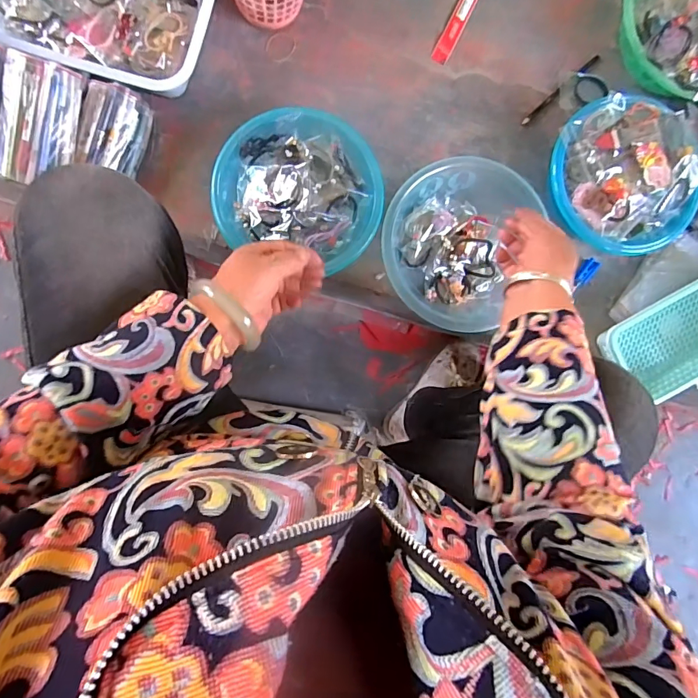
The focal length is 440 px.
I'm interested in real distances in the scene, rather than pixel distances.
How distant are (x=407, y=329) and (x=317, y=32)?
1.704 ft

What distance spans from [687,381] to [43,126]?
3.184 feet

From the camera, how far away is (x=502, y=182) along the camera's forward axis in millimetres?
641

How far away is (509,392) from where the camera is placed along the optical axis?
383 millimetres

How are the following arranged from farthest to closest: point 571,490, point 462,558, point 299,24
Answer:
point 299,24
point 571,490
point 462,558

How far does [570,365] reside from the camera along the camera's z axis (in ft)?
1.223

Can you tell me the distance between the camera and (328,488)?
0.217 m

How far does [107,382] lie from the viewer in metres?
0.302

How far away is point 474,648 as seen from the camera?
146 millimetres

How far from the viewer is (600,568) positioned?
27.6cm

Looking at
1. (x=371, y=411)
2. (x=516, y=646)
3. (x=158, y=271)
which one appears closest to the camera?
(x=516, y=646)

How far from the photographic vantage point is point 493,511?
34.2 centimetres

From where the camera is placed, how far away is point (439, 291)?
0.671 meters

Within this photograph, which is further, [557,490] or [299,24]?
[299,24]

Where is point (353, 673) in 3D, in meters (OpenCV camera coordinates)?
(0.001, 0.124, 0.170)

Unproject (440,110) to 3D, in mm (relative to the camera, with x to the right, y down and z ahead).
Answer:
(140, -368, 670)

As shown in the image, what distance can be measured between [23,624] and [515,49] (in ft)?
2.915

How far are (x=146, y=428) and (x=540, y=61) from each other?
79.8cm

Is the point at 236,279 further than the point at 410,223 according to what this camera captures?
No

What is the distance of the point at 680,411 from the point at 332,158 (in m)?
0.888

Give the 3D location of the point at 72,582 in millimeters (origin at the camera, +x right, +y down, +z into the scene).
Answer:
(-117, 99, 182)

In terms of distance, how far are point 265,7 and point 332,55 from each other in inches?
4.57

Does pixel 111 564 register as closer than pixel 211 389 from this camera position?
Yes
